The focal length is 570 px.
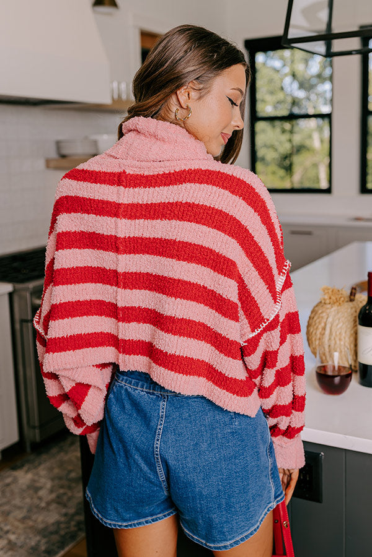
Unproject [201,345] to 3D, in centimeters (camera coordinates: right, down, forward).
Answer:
(2, 11, 92)

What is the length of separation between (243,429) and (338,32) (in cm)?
119

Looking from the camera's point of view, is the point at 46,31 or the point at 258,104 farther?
the point at 258,104

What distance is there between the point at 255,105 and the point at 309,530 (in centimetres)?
521

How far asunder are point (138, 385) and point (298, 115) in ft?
16.8

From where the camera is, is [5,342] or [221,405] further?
[5,342]

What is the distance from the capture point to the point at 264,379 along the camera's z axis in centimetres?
98

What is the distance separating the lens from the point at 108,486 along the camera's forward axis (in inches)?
40.3

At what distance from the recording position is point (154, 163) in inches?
35.6

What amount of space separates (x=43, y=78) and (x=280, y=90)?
3377mm

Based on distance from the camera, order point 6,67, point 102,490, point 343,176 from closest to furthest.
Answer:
point 102,490
point 6,67
point 343,176

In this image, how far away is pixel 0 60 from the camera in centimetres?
260

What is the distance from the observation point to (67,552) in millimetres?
2127

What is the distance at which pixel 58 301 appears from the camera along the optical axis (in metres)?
1.00

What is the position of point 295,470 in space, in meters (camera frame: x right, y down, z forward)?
(0.21, 0.37, 1.10)

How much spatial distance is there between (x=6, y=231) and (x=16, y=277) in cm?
73

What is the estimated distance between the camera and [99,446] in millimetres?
1078

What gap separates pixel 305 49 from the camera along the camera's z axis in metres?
1.79

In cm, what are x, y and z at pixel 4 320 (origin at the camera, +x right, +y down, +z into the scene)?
(-88, 21, 275)

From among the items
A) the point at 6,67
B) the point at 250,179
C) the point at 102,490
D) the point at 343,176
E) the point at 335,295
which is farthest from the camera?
the point at 343,176

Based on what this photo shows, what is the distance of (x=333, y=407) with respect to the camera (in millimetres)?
1230

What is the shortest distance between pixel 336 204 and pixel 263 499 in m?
4.86
